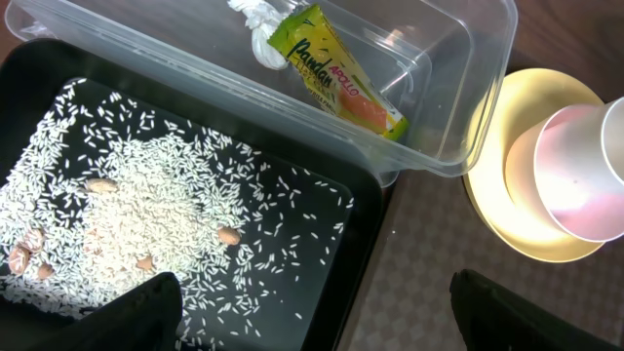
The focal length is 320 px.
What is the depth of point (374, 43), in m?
0.294
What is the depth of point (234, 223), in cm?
25.5
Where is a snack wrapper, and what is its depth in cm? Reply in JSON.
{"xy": [304, 39], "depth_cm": 23.2}
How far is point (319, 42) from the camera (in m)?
0.234
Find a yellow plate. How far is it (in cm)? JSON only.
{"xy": [538, 91], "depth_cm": 32.3}
